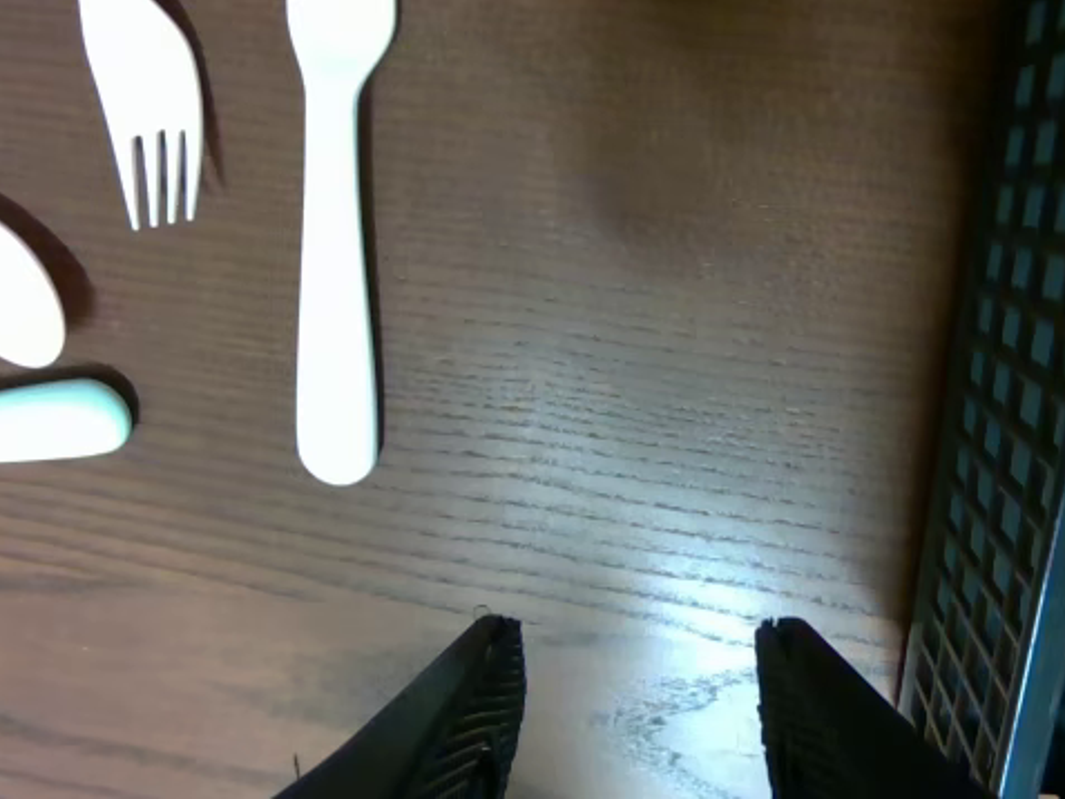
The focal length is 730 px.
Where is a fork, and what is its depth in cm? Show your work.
Position in the image: (137, 43)
Opposite edges: (105, 115), (200, 91)
Span in the image = √((200 − 105)² + (115 − 91)²) = 98 px
Physical span ≈ 2.5 cm
Distance from the camera = focal length × physical span / span in the image = 730 × 2.5 / 98 = 18.6 cm
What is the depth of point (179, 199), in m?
0.188
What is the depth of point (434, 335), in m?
0.196
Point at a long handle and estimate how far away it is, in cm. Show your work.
Position in the image: (336, 360)
Opposite edges: (337, 90), (337, 483)
Span in the image = 483 − 90 = 393 px
Physical span ≈ 10.3 cm
Distance from the camera = focal length × physical span / span in the image = 730 × 10.3 / 393 = 19.1 cm
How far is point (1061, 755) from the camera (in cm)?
22.2
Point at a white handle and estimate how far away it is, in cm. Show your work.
Position in the image: (52, 420)
Opposite edges: (16, 390), (23, 461)
Span in the image = √((23 − 16)² + (461 − 390)²) = 71 px
Physical span ≈ 2.1 cm
Distance from the camera = focal length × physical span / span in the image = 730 × 2.1 / 71 = 21.6 cm
